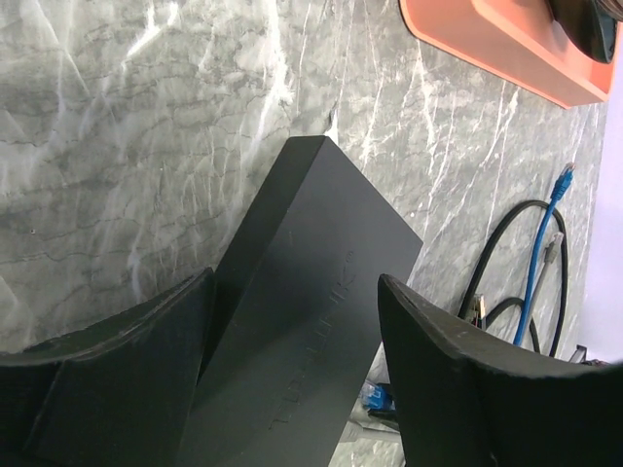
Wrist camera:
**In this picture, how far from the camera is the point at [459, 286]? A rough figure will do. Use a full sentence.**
The point at [459, 286] is at a depth of 32 centimetres.

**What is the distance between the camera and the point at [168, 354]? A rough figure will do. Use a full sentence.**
Along the camera's viewing axis, the point at [168, 354] is 10 centimetres out.

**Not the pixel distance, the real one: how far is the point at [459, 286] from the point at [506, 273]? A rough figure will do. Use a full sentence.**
A straight line from the point at [459, 286] to the point at [506, 273] would be 10 centimetres long.

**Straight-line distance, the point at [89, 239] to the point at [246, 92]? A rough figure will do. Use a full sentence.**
The actual distance between the point at [89, 239] and the point at [246, 92] is close to 8 centimetres.

